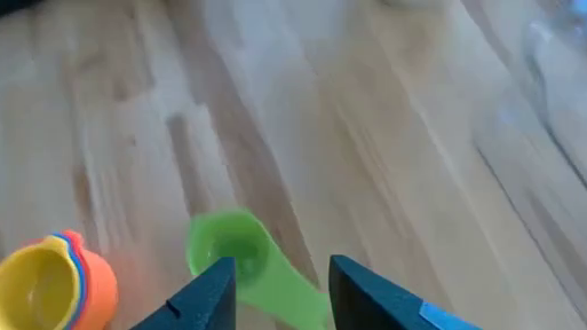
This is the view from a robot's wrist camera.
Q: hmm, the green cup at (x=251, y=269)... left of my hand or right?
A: Left
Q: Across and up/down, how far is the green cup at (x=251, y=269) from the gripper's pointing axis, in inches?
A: 0.5 in left; 3.8 in down
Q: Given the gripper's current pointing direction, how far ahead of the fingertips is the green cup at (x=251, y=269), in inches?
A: Roughly 6.6 in
